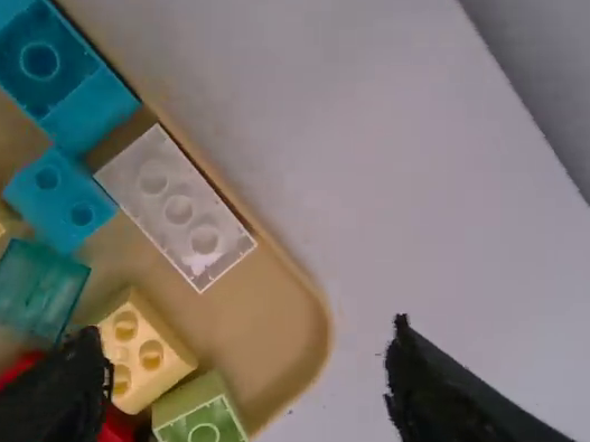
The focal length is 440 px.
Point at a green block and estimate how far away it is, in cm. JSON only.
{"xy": [202, 421], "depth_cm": 18.2}
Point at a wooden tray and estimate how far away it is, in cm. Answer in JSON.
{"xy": [305, 370], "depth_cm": 20.7}
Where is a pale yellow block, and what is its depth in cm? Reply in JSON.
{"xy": [142, 351], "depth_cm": 17.6}
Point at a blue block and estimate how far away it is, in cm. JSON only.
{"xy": [48, 67], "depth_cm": 15.3}
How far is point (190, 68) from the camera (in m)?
0.181
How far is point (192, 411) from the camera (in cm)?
18.0
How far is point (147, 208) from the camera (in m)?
0.173
